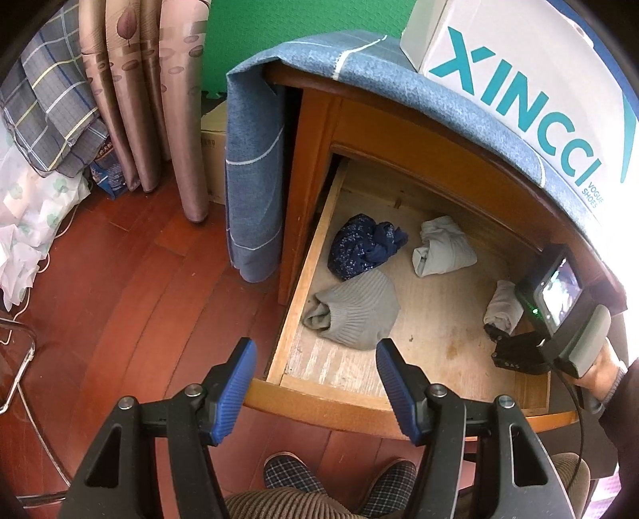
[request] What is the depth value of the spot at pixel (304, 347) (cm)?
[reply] 25 centimeters.
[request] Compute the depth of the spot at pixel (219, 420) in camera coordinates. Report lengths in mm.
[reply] 62 millimeters.
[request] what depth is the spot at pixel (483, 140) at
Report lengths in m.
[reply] 0.09 meters.
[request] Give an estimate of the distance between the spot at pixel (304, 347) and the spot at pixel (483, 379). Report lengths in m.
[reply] 0.26 meters.
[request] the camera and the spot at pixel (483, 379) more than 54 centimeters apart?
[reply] Nope.
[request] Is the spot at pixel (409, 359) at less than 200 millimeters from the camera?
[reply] Nope.
